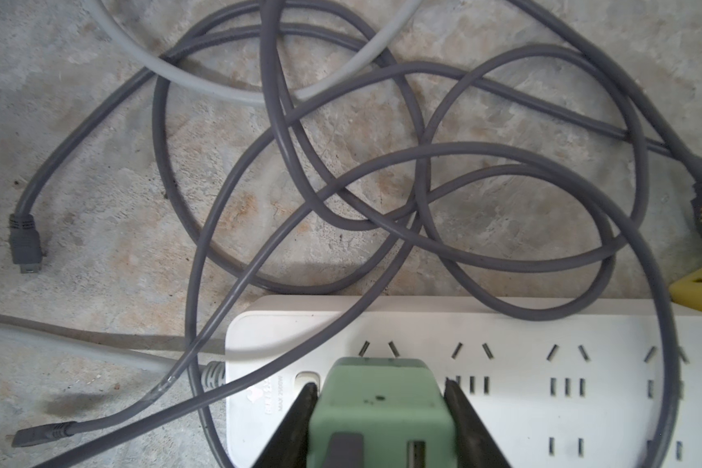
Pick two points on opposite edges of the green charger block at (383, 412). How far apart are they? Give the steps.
Real span ~ 3.7 cm
Edge pixels: (313, 412), (449, 412)
Span in pixels = 449 - 313 = 136 px
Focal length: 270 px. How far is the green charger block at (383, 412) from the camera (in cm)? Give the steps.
Distance = focal length * real span / span in pixels = 270 * 3.7 / 136 = 7.3 cm
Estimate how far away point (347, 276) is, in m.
0.152
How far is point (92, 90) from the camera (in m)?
0.158
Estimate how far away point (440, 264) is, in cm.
15.3
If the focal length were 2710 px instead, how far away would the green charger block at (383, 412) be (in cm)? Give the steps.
Distance = focal length * real span / span in pixels = 2710 * 3.7 / 136 = 73.7 cm
